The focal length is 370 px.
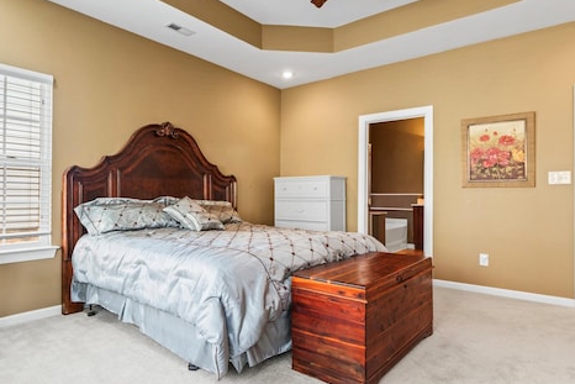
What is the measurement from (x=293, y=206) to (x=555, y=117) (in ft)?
10.0

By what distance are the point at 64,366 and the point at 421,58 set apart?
467cm

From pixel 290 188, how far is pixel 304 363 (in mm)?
3181

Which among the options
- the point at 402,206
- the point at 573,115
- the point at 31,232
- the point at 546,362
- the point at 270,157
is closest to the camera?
the point at 546,362

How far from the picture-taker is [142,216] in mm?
3327

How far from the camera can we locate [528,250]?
3.88 meters

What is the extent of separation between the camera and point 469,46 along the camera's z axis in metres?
4.24

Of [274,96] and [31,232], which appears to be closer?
[31,232]

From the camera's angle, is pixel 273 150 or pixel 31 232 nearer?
pixel 31 232

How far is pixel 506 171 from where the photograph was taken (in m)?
4.01

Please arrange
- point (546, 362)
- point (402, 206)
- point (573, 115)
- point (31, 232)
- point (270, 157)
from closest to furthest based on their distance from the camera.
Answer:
point (546, 362) → point (31, 232) → point (573, 115) → point (270, 157) → point (402, 206)

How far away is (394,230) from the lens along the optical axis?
7.08 metres

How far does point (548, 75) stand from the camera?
12.5 feet

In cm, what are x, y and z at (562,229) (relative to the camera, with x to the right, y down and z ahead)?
(269, 37, 373)

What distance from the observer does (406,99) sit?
464cm

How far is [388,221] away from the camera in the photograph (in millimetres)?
7404

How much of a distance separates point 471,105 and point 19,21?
4.52 m

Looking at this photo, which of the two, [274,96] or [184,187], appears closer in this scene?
[184,187]

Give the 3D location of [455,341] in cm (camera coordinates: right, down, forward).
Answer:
(121, 108, 268)

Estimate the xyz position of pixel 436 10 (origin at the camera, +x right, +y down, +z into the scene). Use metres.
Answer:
(1.46, -1.79, 3.72)

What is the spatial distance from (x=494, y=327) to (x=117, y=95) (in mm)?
4022

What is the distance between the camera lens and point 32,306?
9.87ft

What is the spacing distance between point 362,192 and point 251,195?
1561 millimetres
